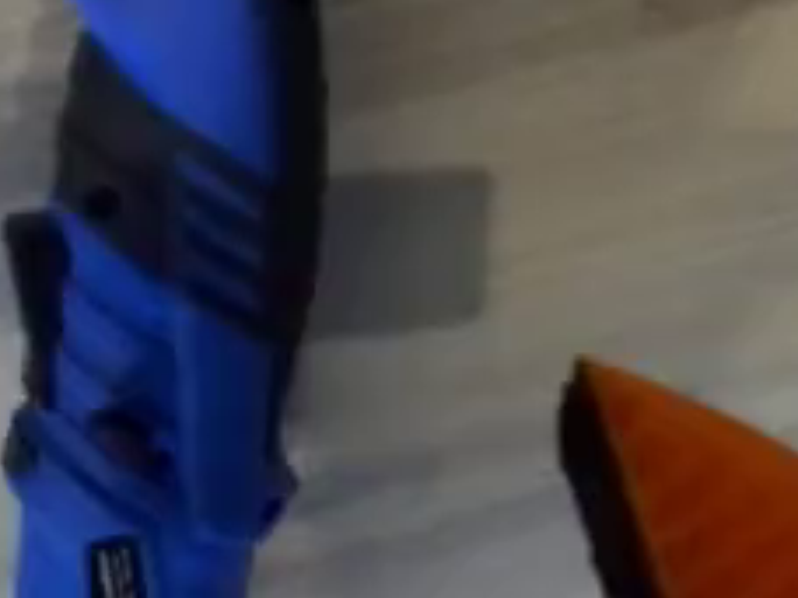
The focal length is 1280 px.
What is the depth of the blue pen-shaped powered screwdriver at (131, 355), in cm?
23.2
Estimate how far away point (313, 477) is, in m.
0.281
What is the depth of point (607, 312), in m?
0.268
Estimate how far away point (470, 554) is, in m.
0.294
